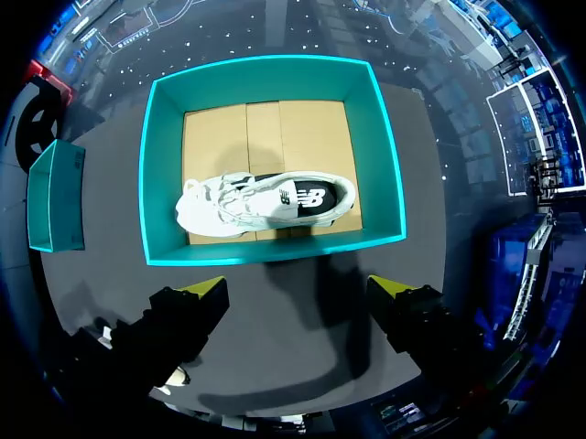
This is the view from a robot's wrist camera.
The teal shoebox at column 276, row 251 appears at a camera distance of 247 mm.
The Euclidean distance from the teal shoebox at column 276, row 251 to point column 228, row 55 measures 483 mm.
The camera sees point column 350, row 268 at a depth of 380 mm.
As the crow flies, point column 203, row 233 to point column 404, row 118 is 522 mm.
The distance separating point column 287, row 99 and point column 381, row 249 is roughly 377 mm.
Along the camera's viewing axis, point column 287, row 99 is 357 mm out.
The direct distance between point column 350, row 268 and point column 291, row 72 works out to 390 mm.
